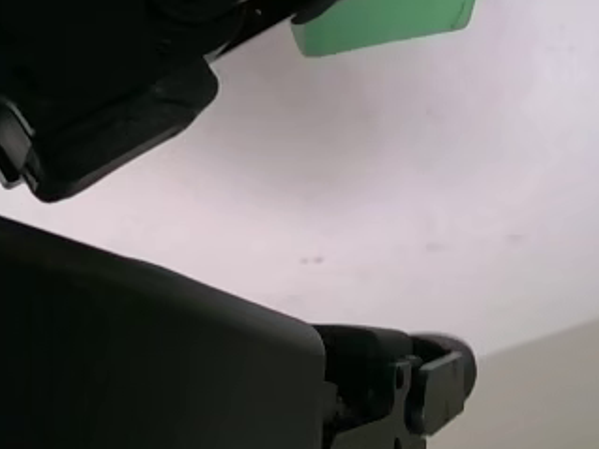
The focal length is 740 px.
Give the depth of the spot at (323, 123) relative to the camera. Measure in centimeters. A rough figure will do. Estimated at 30 cm.
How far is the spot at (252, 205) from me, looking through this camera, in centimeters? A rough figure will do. I'd say 34 cm.
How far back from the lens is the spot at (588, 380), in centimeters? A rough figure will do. It's about 64 cm away.
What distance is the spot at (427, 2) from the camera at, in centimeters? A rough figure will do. Roughly 19 cm from the viewpoint.
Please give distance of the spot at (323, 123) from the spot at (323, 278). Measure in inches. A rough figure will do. About 5 in apart.
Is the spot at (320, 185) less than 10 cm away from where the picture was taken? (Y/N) N
